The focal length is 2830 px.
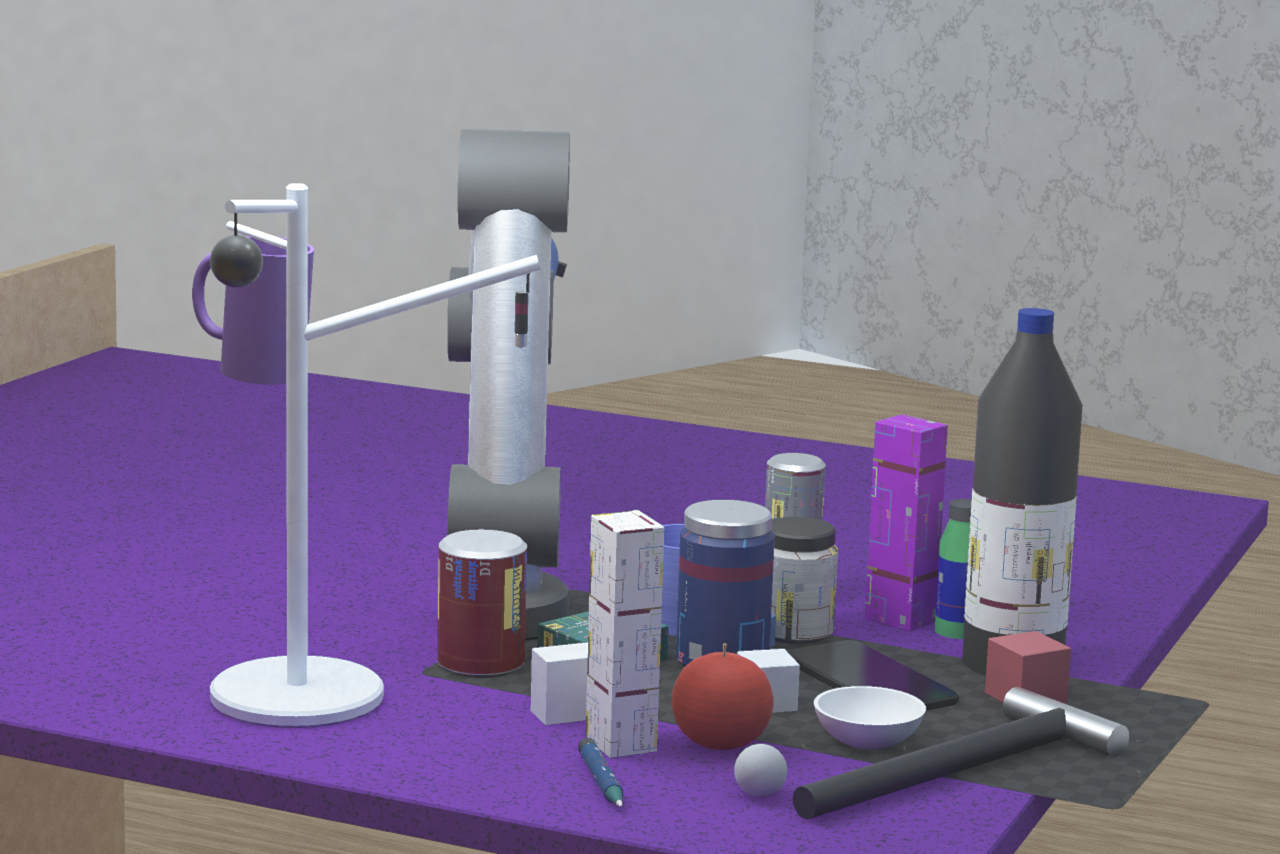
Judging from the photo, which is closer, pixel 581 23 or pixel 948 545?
pixel 948 545

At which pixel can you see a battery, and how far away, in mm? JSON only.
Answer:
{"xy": [521, 319], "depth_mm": 2247}

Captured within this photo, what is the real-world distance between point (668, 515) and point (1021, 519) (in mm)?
570

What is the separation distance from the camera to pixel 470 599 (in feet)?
7.719

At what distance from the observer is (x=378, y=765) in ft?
7.133

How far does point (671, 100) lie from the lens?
6.820m

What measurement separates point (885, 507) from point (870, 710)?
0.285 m

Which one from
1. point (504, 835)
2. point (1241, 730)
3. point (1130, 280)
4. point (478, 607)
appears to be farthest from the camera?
point (1130, 280)

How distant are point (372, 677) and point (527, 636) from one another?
0.187 meters

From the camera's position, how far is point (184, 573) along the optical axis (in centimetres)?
262.9

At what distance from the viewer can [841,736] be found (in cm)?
222.5

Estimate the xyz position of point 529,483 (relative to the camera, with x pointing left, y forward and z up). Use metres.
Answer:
(0.096, 2.462, -0.049)

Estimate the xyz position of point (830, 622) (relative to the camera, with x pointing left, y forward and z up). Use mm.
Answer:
(-167, 2490, -172)

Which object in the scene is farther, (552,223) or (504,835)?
(552,223)

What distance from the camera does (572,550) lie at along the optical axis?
2737mm

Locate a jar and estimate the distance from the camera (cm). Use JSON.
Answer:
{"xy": [804, 579], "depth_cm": 246.3}

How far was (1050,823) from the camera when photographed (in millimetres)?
4235

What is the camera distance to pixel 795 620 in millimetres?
2472

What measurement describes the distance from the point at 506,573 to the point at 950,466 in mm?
859
